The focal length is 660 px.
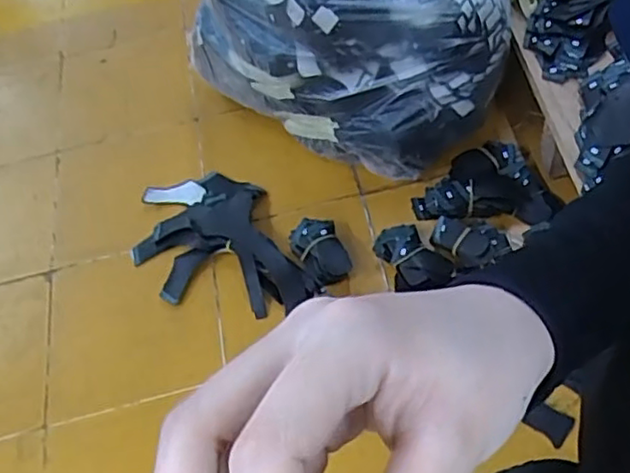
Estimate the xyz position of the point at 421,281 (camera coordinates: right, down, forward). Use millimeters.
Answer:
(123, 51, 742)

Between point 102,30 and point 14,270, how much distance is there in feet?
1.403

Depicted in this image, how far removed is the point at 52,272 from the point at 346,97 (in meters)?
0.424

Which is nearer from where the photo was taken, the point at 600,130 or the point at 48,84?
the point at 600,130

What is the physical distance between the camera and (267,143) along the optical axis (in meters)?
0.900

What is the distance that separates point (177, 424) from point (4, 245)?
0.800 metres

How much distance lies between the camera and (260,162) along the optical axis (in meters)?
0.890

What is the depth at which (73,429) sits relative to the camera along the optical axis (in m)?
0.743

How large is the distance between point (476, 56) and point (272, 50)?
23.4 centimetres

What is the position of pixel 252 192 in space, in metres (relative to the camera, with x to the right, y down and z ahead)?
(-0.078, -0.058, 0.856)

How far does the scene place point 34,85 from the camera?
1.087m

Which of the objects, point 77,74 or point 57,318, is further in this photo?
point 77,74

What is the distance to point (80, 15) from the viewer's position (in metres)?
1.112

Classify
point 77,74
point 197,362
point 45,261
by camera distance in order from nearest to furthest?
point 197,362 → point 45,261 → point 77,74

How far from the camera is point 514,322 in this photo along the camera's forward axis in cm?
21.1

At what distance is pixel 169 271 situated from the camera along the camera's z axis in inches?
32.82

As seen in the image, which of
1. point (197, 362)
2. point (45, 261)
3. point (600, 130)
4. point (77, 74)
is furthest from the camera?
point (77, 74)

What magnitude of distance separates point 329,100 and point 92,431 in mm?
442

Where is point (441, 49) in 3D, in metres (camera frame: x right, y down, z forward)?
(0.139, -0.206, 0.702)

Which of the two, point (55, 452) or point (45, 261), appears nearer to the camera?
point (55, 452)

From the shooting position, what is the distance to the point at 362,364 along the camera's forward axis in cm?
17.7

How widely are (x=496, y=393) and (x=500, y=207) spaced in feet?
2.020

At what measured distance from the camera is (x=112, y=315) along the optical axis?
80.4 centimetres
